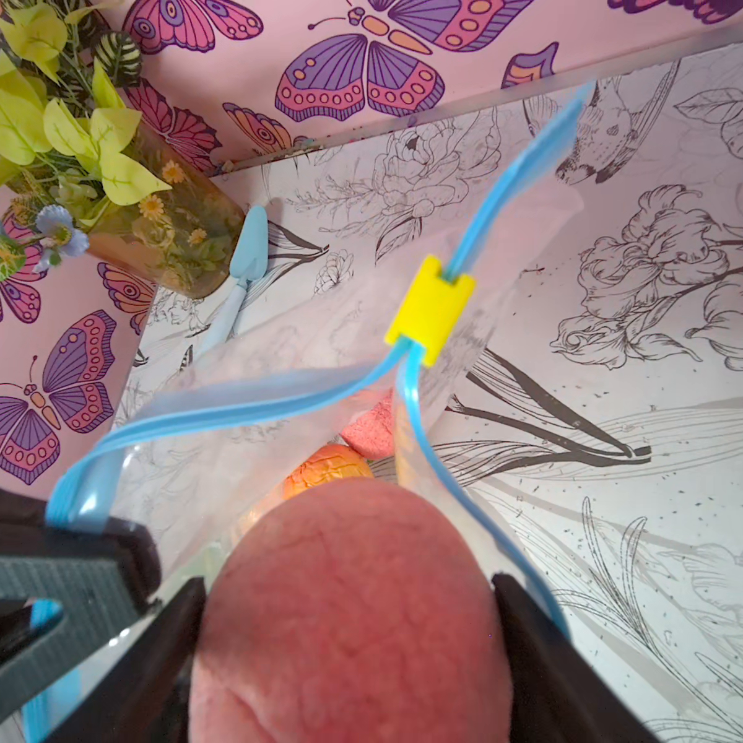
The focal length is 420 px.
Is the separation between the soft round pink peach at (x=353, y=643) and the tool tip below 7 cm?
Yes
